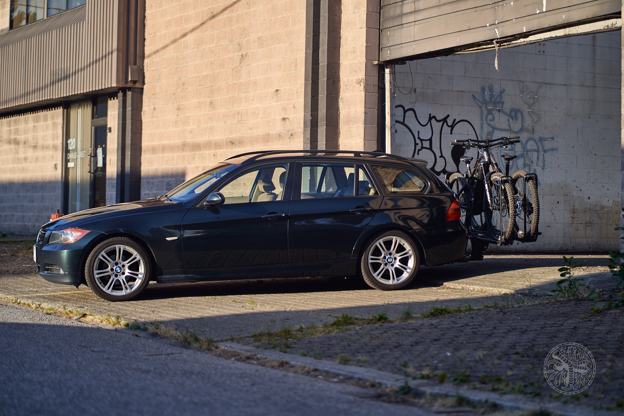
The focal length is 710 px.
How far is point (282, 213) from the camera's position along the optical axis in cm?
820

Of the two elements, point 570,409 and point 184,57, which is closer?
point 570,409

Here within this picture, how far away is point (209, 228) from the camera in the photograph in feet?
26.2

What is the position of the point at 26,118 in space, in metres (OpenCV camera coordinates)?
(-8.87, -2.78, 22.19)

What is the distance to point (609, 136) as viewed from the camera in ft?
47.7

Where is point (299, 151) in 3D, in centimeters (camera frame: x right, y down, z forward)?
(-16, -69, 876)

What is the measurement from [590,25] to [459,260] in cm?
359

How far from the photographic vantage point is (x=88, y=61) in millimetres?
18266

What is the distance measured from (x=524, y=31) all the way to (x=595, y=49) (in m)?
5.21

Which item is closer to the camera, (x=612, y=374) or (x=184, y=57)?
(x=612, y=374)

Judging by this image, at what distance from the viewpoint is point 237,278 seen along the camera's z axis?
8.14 m

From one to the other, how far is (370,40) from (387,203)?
4940 mm

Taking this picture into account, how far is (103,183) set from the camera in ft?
61.2

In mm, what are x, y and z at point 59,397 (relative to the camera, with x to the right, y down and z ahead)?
(-1462, 1096, 4141)

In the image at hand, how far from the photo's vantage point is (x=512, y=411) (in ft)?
12.6

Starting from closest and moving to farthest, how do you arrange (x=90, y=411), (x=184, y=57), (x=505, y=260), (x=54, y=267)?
(x=90, y=411) → (x=54, y=267) → (x=505, y=260) → (x=184, y=57)

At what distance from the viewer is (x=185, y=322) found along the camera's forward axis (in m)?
6.56

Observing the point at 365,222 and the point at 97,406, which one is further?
the point at 365,222

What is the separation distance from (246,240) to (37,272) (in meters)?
2.37

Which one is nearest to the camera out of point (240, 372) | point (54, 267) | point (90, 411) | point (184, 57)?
point (90, 411)

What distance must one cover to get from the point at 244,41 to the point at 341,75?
2.71 meters

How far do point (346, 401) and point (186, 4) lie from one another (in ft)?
44.7

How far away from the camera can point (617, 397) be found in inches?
158
